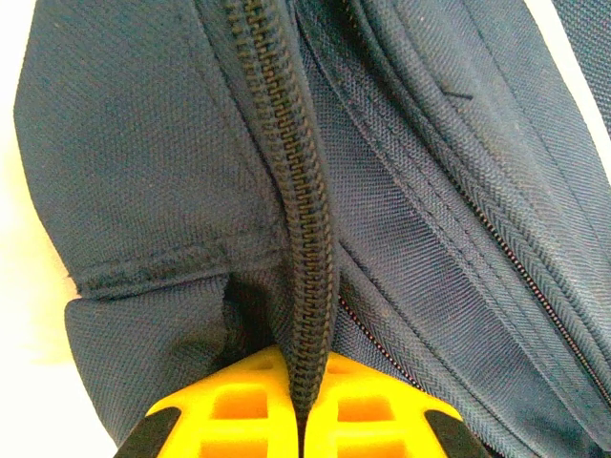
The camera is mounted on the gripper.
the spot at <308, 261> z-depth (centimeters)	6.4
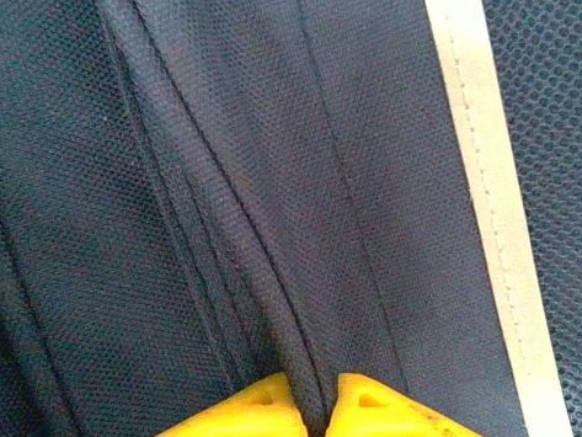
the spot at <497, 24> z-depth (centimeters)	9.0
